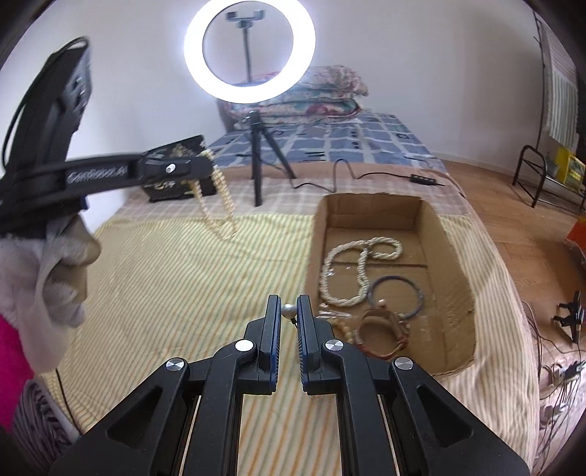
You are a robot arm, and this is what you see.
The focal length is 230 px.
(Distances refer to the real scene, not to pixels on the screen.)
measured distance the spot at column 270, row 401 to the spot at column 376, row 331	0.135 m
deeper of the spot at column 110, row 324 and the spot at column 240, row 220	the spot at column 240, row 220
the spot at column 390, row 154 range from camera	0.647 m
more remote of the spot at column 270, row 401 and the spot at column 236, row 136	the spot at column 236, row 136
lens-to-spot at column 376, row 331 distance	0.222 m
